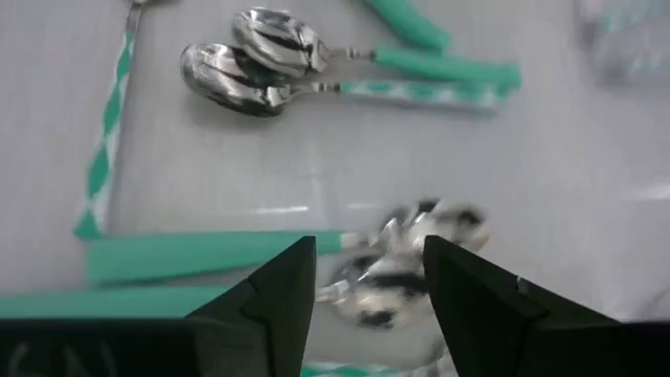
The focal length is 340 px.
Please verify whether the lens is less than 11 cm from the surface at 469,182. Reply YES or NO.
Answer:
NO
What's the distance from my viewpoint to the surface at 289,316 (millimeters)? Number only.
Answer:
70
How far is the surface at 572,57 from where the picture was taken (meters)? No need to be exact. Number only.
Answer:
0.28
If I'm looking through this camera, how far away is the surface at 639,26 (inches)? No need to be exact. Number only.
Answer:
12
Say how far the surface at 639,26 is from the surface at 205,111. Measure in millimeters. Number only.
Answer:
386
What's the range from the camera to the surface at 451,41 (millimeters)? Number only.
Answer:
245
